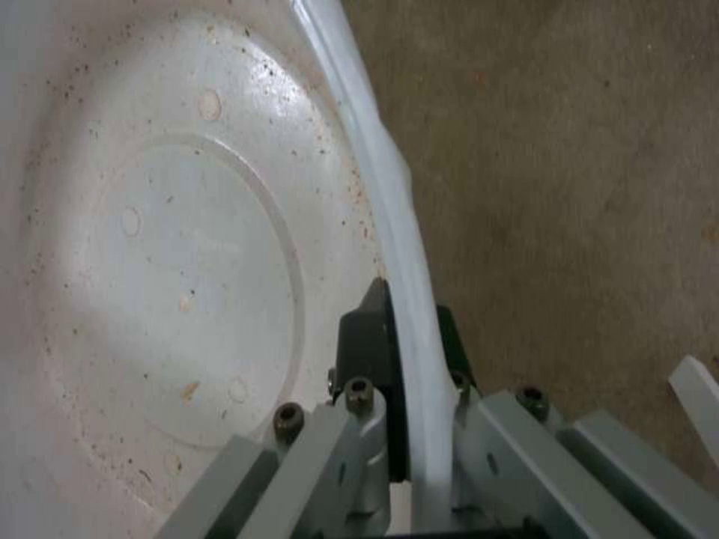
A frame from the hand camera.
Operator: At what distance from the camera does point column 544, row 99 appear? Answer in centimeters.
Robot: about 60 cm
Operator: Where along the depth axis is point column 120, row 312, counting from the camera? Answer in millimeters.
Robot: about 200 mm
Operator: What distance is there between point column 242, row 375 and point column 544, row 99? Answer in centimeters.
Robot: about 60 cm
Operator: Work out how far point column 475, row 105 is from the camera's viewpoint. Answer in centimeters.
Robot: about 62 cm
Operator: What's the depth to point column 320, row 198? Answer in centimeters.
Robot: about 17 cm
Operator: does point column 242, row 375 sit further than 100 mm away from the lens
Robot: yep
